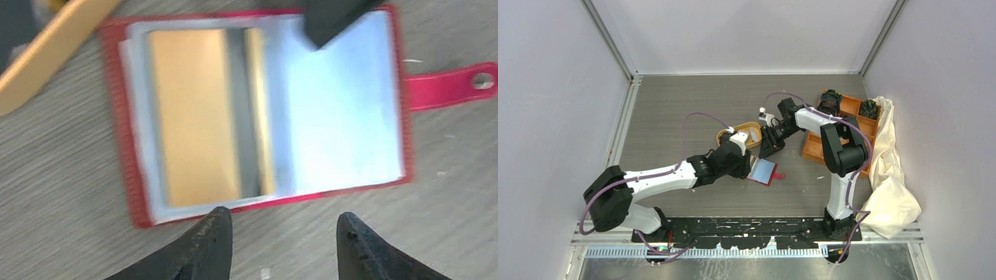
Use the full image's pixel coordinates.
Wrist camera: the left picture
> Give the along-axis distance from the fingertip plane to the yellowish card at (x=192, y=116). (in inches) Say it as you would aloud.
three inches
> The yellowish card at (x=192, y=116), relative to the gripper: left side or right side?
left
